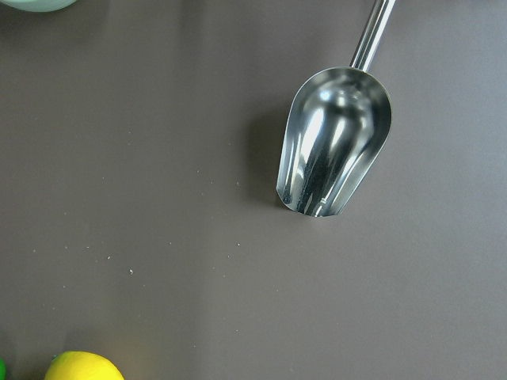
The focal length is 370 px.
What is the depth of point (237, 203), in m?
0.386
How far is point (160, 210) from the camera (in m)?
0.383
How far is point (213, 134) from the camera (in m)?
0.390
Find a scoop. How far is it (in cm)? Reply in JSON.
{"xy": [338, 123], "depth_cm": 37.6}
